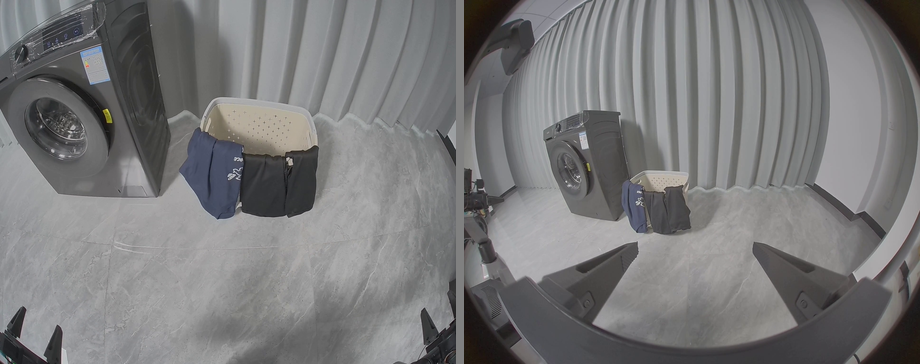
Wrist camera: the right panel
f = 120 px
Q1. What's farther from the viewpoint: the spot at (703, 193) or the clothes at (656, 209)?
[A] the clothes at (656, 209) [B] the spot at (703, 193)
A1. [B]

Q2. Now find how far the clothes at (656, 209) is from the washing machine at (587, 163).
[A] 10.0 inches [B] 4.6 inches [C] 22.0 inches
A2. [C]

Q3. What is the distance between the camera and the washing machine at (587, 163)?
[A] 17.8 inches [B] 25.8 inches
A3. [B]

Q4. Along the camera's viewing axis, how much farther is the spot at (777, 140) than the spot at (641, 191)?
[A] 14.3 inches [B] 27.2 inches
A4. [A]

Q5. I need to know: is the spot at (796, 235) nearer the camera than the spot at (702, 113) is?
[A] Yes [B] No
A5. [A]

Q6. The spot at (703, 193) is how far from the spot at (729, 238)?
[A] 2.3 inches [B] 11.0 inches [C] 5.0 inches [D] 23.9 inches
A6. [D]

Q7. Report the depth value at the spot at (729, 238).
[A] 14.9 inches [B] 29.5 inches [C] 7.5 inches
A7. [B]

